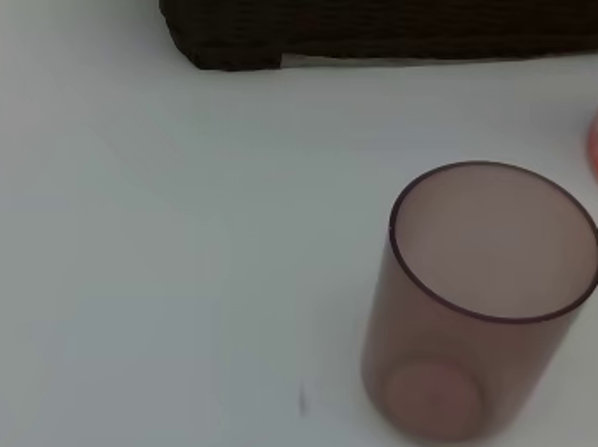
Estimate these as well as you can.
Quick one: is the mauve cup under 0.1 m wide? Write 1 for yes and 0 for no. 1
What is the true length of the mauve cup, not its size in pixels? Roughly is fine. around 0.10 m
